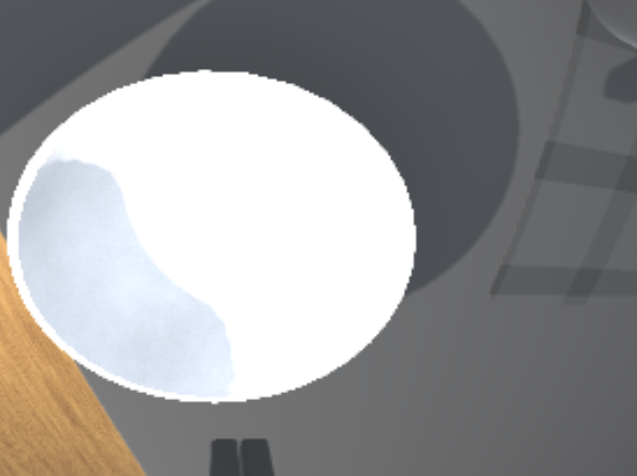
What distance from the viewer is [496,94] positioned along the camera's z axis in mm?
154

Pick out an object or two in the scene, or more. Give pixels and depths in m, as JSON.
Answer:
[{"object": "bowl", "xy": [210, 238], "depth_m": 0.163}]

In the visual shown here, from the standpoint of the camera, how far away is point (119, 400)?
0.688 ft

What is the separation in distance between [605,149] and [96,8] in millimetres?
172

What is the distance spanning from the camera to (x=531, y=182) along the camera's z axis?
0.175 m

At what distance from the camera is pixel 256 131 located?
142 mm

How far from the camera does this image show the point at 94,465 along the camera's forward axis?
146.8cm

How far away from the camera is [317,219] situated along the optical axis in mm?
165

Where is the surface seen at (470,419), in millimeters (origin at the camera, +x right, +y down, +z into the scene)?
(83, 91, 256)

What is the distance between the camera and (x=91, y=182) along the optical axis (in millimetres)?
140

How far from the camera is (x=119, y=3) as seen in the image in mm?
121

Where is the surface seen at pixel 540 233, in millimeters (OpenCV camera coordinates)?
(85, -3, 189)
